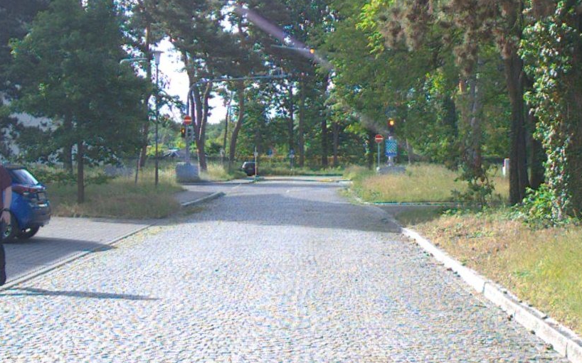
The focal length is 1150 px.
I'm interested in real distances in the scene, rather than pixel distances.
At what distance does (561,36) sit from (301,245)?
571 centimetres

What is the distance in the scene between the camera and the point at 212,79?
7932cm

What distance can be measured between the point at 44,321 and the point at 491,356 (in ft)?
14.6

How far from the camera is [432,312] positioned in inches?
466

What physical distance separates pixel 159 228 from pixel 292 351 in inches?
718

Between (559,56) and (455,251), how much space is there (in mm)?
3780

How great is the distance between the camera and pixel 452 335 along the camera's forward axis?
1021cm

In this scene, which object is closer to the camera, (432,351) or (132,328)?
(432,351)

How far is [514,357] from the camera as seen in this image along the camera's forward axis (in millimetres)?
9122

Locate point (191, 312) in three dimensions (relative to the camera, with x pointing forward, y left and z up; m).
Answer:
(11.58, 1.00, -1.26)

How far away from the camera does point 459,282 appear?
15.2m

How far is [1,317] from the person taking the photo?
37.9 ft

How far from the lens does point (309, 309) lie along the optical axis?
38.1ft

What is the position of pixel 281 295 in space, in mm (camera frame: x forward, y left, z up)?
(12887, 109, -1224)

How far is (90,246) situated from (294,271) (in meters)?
7.27

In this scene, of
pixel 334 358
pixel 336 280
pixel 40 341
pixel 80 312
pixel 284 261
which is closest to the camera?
pixel 334 358

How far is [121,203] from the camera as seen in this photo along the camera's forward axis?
35598 mm

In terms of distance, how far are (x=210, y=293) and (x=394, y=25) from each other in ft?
36.5

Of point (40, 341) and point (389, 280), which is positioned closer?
point (40, 341)

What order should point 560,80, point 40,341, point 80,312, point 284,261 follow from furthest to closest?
point 560,80 > point 284,261 > point 80,312 > point 40,341

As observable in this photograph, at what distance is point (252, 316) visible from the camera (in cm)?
1127

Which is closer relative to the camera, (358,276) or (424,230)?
(358,276)

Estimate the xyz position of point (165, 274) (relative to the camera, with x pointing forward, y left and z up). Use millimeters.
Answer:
(15360, 1665, -1185)
